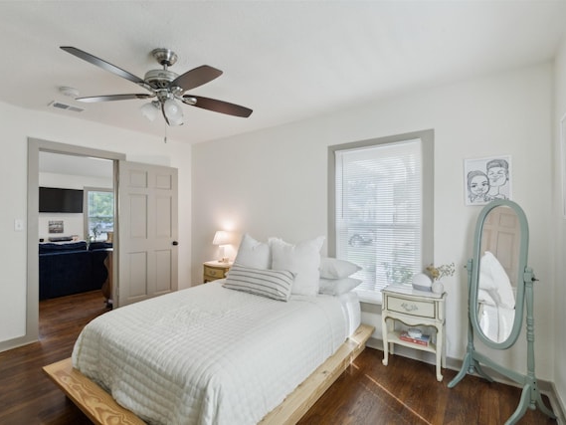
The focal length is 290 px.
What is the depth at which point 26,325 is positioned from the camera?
10.2 feet

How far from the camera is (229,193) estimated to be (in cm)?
433

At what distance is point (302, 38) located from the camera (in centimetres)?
195

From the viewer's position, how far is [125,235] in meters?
3.96

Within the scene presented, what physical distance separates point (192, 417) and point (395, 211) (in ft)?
8.01

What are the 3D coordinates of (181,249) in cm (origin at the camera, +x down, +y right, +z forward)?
(60, -166, 472)

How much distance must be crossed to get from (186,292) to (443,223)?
2.47 m

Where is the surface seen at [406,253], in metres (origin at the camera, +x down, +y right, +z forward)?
(0.40, 1.22, 2.92)

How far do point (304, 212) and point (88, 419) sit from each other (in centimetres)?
265

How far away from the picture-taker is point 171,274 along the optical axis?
450 cm

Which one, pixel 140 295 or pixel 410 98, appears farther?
pixel 140 295

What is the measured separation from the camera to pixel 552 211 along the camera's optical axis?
7.44ft

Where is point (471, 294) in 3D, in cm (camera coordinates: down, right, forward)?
(66, 153, 240)

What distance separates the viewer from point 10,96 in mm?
2812

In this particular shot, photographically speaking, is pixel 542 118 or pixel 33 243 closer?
pixel 542 118

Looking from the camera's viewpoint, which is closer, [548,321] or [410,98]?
[548,321]

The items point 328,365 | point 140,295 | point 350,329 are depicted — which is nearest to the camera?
point 328,365

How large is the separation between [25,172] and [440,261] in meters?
4.39

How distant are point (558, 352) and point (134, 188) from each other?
4695 millimetres

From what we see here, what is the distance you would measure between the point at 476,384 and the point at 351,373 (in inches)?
38.3

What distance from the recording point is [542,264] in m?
2.30

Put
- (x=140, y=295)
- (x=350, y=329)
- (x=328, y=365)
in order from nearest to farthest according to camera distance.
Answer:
(x=328, y=365)
(x=350, y=329)
(x=140, y=295)

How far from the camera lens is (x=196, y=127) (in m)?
3.90
